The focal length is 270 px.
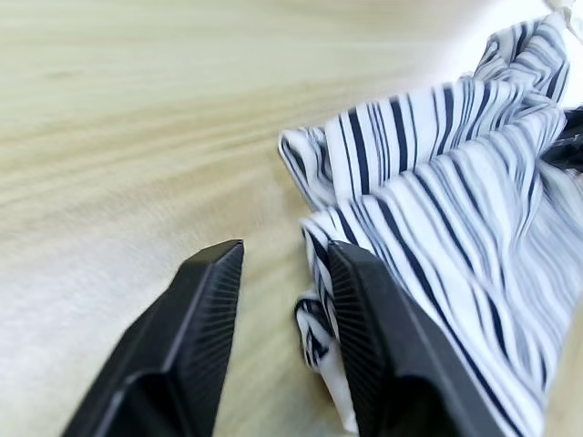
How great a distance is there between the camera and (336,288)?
0.088 meters

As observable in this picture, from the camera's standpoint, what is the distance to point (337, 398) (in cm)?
9.5

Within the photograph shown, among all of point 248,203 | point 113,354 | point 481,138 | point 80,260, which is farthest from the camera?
point 481,138

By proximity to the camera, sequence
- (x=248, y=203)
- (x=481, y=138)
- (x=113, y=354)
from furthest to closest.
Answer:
(x=481, y=138) > (x=248, y=203) > (x=113, y=354)

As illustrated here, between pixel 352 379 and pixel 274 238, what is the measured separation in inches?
2.42

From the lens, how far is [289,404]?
9.2cm

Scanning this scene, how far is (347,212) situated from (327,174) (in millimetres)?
21

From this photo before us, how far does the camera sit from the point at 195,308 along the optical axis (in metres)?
0.062

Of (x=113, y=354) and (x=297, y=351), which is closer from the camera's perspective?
(x=113, y=354)

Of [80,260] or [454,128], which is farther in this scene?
[454,128]

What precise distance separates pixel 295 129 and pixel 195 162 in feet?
0.183

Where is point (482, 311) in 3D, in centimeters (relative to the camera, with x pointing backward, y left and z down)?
(-12.6, -8.6, 3.6)

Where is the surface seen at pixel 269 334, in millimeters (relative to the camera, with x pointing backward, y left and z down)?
(-99, 9, 36)

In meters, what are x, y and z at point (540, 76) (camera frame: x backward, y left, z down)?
(-0.195, -0.176, -0.113)

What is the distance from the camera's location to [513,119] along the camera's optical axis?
18.4 centimetres

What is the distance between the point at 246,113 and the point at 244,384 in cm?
11.5

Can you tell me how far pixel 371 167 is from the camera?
0.436 ft

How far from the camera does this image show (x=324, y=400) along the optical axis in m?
0.098

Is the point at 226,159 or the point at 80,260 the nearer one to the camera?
the point at 80,260

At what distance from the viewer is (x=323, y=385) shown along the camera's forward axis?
100 mm

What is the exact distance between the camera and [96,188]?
93 mm

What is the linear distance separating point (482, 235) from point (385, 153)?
69 millimetres

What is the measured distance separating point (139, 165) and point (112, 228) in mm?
27
